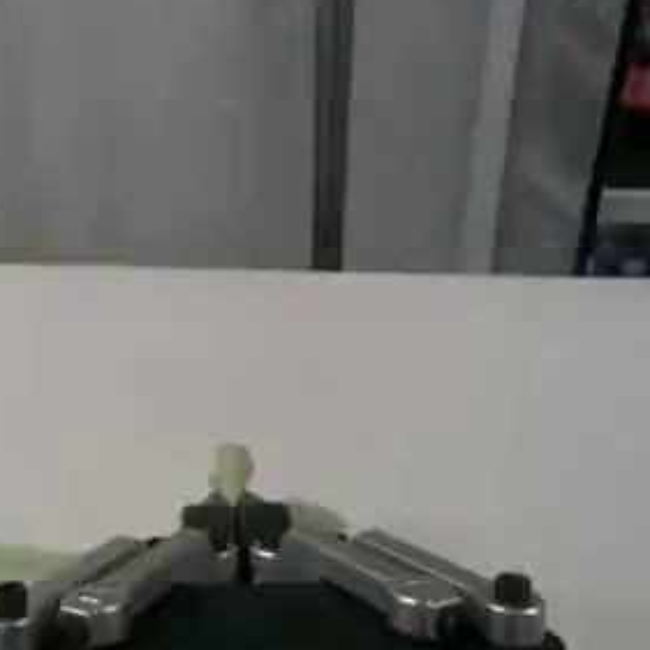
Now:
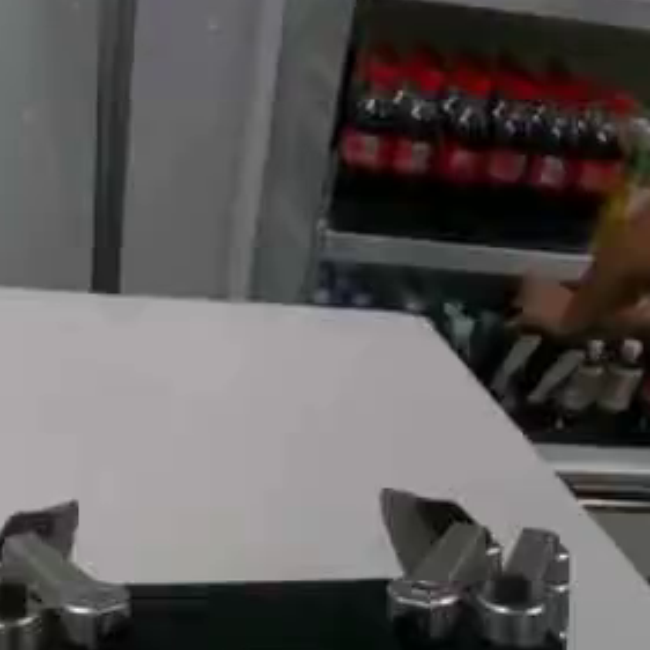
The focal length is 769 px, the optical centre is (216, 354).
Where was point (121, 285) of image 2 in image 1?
[343, 261]
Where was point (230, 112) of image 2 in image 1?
[464, 66]
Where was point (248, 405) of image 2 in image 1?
[558, 404]
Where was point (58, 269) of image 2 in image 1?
[278, 247]
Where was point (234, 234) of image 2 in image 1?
[470, 202]
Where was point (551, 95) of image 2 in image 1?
out of view
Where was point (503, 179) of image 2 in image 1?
out of view
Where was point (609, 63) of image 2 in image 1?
out of view
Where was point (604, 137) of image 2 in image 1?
out of view
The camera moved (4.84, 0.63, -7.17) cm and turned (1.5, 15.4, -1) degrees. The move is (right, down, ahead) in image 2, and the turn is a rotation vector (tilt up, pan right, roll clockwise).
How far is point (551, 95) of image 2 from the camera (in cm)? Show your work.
In image 1: out of view, so can't triangulate
Depth by eye ≈ 107.7 cm
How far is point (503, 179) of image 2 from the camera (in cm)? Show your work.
In image 1: out of view, so can't triangulate
Depth by eye ≈ 108.6 cm
